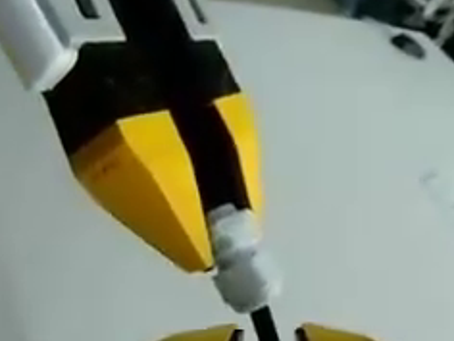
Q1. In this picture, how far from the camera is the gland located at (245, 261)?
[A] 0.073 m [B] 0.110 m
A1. B

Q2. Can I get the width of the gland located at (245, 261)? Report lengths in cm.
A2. 1.6 cm

